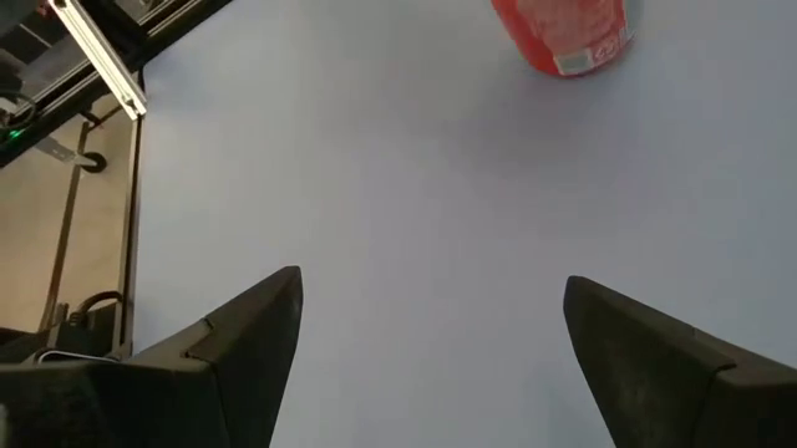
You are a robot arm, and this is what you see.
**How big is the gap between the gripper tips and the red aluminium can at pixel [570, 35], in cm? Answer in a sentence.**
The distance separating the red aluminium can at pixel [570, 35] from the fingertips is 15.6cm.

